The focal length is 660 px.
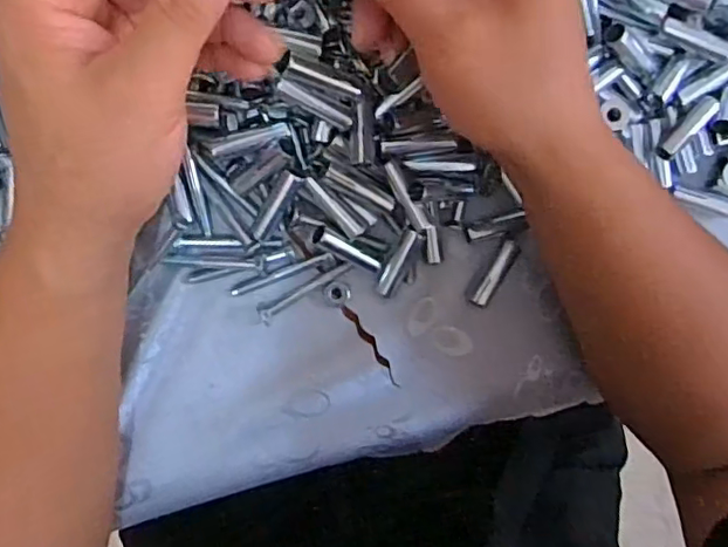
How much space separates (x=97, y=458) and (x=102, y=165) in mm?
145

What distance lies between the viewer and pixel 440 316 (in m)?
0.359

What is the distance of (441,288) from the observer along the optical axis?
1.172ft

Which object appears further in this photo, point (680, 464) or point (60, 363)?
point (680, 464)

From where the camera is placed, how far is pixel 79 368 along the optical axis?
0.271 m

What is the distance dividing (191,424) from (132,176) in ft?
0.529

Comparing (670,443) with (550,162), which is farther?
(670,443)

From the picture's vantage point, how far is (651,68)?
352mm

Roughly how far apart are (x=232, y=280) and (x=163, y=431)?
86mm

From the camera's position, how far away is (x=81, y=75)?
0.706 ft

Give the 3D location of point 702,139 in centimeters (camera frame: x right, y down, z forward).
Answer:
(18.8, -7.4, 36.7)

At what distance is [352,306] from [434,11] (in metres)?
0.164

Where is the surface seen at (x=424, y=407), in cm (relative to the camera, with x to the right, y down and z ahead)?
(3.3, 7.3, 36.3)

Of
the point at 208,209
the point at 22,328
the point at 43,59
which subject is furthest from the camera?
the point at 208,209

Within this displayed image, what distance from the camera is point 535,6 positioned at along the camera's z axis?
0.777 ft

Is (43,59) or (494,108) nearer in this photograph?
(43,59)

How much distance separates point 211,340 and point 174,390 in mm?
32

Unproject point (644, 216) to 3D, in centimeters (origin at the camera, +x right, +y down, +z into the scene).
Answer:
(12.1, -2.5, 28.5)

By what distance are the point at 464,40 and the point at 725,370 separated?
0.647 feet

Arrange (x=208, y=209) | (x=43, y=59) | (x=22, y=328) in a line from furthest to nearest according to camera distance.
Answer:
(x=208, y=209)
(x=22, y=328)
(x=43, y=59)

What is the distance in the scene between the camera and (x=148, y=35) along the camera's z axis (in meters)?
0.218

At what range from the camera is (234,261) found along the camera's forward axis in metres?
0.337

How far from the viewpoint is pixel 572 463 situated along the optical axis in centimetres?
55.8
